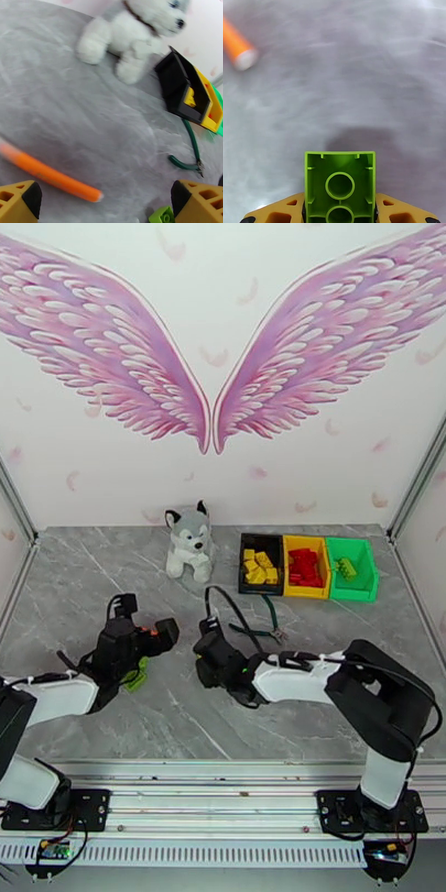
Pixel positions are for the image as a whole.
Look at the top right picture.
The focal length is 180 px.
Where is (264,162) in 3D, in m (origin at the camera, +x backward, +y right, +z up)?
(-0.111, -0.046, -0.034)

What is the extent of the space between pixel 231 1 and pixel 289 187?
0.202m

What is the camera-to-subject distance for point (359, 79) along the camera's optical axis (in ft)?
0.374

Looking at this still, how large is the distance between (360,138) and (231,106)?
3.84 inches

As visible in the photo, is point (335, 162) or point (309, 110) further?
point (309, 110)

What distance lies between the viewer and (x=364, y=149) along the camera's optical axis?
105 millimetres

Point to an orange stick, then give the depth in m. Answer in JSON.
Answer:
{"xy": [229, 40], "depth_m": 0.122}

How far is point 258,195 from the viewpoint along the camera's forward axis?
0.107 metres

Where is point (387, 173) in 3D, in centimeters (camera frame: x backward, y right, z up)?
(-10.0, 3.1, -3.7)

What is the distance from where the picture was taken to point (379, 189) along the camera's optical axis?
0.099 meters

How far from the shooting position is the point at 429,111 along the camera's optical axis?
10.4cm

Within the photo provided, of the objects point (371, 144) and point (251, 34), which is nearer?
point (371, 144)

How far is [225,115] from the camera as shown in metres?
0.123

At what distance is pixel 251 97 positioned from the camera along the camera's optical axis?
0.401 ft

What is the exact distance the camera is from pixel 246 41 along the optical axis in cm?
13.5

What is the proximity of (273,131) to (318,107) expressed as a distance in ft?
0.110

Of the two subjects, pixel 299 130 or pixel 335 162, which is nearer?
pixel 335 162

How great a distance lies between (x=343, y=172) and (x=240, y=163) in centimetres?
7.8
